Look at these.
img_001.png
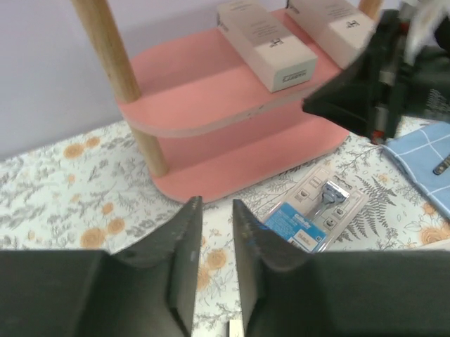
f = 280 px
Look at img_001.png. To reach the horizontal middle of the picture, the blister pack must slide left.
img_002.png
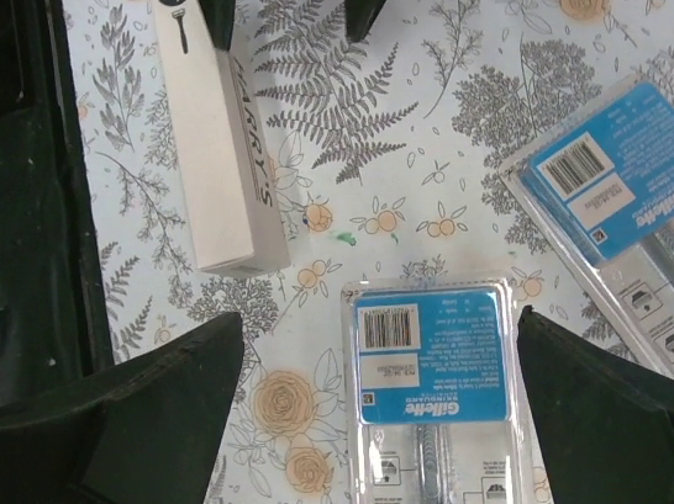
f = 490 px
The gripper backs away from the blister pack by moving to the left.
